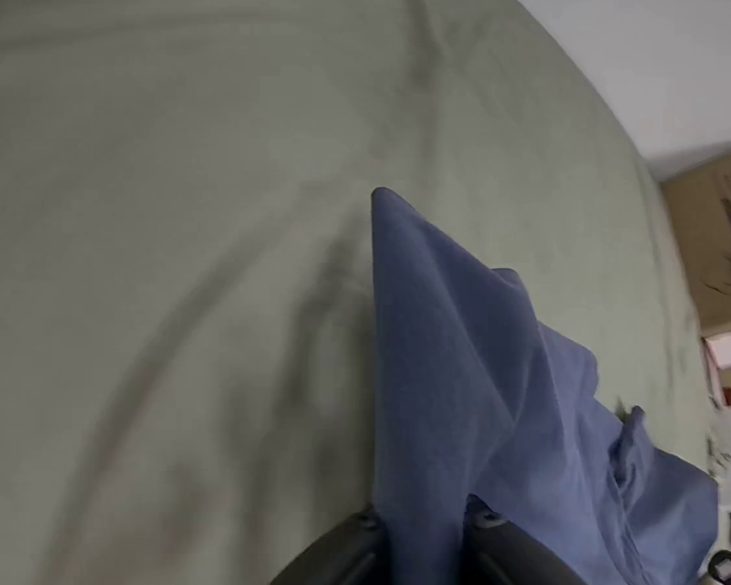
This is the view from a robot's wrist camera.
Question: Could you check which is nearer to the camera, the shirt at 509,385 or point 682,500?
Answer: the shirt at 509,385

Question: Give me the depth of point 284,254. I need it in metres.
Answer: 0.161 m

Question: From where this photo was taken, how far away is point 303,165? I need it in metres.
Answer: 0.184 m

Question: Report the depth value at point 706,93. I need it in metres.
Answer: 0.674 m

